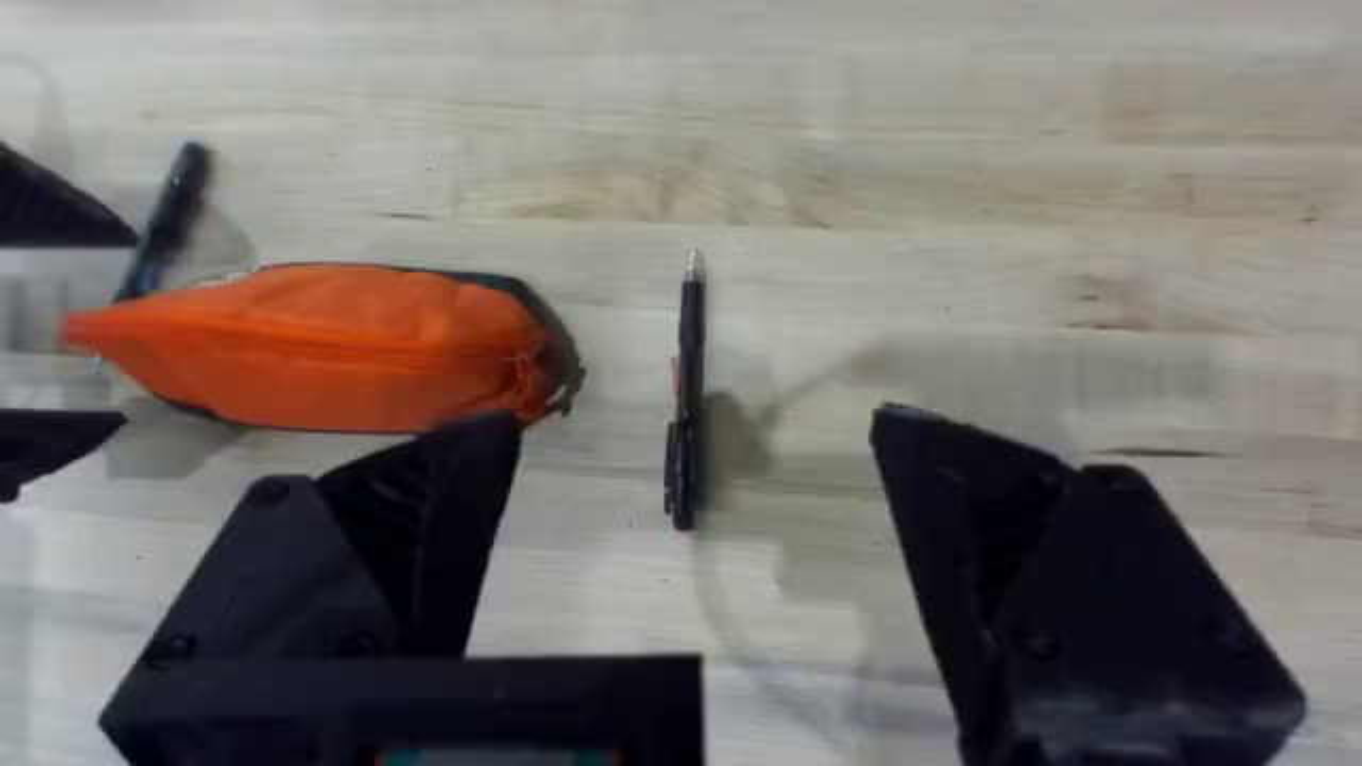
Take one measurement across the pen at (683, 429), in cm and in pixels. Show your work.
Real size ~ 13.9 cm
Edge pixels: (681, 530), (689, 260)
Size in pixels = sqrt((689 - 681)**2 + (530 - 260)**2) = 270 px
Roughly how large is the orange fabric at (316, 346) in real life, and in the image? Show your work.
Real size ~ 21.8 cm
Edge pixels: (64, 336), (534, 356)
Size in pixels = sqrt((534 - 64)**2 + (356 - 336)**2) = 470 px
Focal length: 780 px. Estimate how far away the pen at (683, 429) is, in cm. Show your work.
Depth = focal length * real size / size in pixels = 780 * 13.9 / 270 = 40.2 cm
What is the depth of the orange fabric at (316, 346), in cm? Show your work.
Depth = focal length * real size / size in pixels = 780 * 21.8 / 470 = 36.2 cm
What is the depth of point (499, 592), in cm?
41.6
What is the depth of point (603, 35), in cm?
42.3
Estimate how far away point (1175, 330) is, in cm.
37.2
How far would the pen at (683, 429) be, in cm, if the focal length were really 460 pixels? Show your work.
Depth = focal length * real size / size in pixels = 460 * 13.9 / 270 = 23.7 cm
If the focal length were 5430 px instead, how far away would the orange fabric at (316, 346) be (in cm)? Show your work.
Depth = focal length * real size / size in pixels = 5430 * 21.8 / 470 = 251.9 cm
